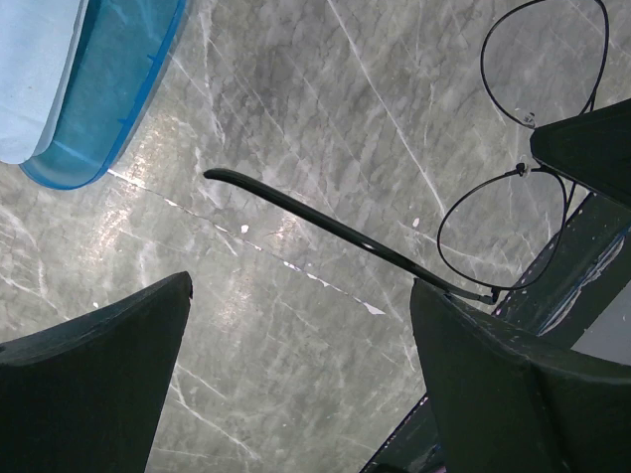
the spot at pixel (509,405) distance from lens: 0.073 meters
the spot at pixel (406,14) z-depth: 0.269 meters
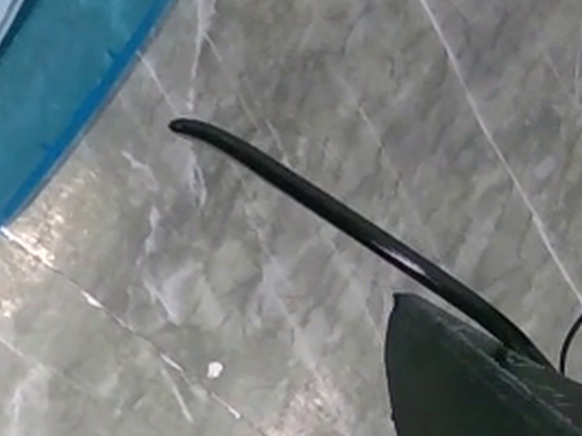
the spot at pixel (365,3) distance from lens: 0.336 meters
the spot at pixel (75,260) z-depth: 0.332 meters
